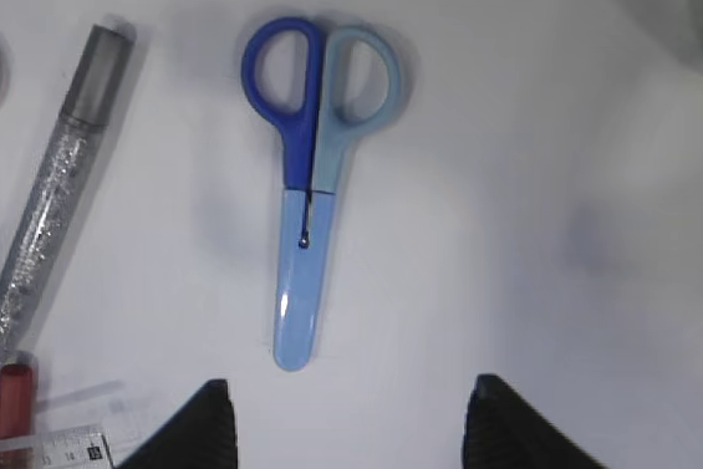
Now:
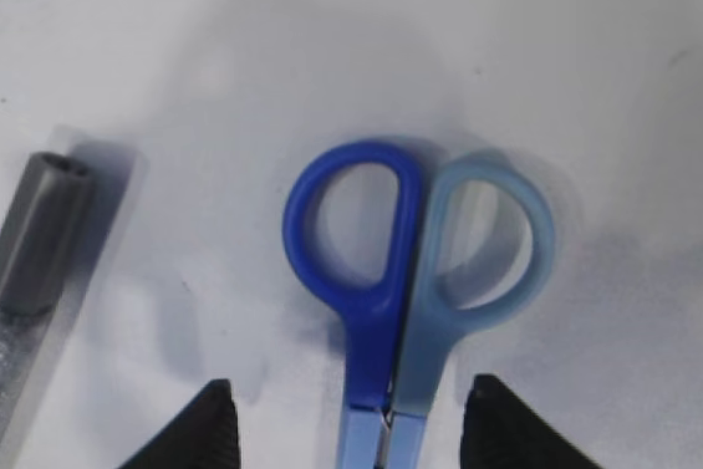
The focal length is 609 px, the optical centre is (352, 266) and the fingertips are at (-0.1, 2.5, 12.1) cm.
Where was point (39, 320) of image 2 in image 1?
[97, 130]
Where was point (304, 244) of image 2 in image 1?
[254, 83]
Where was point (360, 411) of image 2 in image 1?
[292, 190]
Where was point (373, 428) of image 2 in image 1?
[301, 202]
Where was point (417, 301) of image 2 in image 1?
[323, 118]
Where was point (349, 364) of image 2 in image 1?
[285, 162]
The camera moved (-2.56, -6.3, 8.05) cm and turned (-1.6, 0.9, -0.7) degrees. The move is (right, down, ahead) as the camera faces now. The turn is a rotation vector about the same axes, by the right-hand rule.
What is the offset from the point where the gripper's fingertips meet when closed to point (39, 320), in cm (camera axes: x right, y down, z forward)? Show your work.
Same point in image 1: (97, 130)
Lens distortion: small
With the camera's turn undone = (97, 130) rotated by (1.6, -0.9, 0.7) degrees = (86, 108)
Shift in y = 108 − 320 = -212 px
Pixels from centre = 108 − 266 = -158 px
Depth = (focal length × move down − pixels from centre × move ahead) ÷ shift = (609 × (-6.3) − (-158) × 8.05) ÷ (-212) = (-3836.7 − (-1271.9)) ÷ (-212) = -2564.8 ÷ (-212) = 12.1 cm
Right of the camera = (x − centre x) × depth ÷ focal length = (39 − 352) × 12.1 ÷ 609 = -6.2 cm
Down from the camera = (y − centre y) × depth ÷ focal length = (320 − 266) × 12.1 ÷ 609 = 1.1 cm
Offset = (right, down, depth) − fingertips = (-6.2, 1.1, 12.1) − (-0.1, 2.5, 12.1) = (-6.1, -1.4, 0.0) cm
Between the fingers? no
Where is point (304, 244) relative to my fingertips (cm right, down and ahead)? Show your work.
Same point in image 1: (254, 83)
Lens distortion: small
With the camera's turn undone = (254, 83) rotated by (1.6, -0.9, 0.7) degrees = (246, 63)
Shift in y = 63 − 244 = -181 px
Pixels from centre = 63 − 266 = -203 px
Depth = (focal length × move down − pixels from centre × move ahead) ÷ shift = (609 × (-6.3) − (-203) × 8.05) ÷ (-181) = (-3836.7 − (-1634.15)) ÷ (-181) = -2202.55 ÷ (-181) = 12.2 cm
Right of the camera = (x − centre x) × depth ÷ focal length = (304 − 352) × 12.2 ÷ 609 = -1.0 cm
Down from the camera = (y − centre y) × depth ÷ focal length = (244 − 266) × 12.2 ÷ 609 = -0.4 cm
Offset = (right, down, depth) − fingertips = (-1.0, -0.4, 12.2) − (-0.1, 2.5, 12.1) = (-0.9, -2.9, 0.1) cm
Between the fingers? no
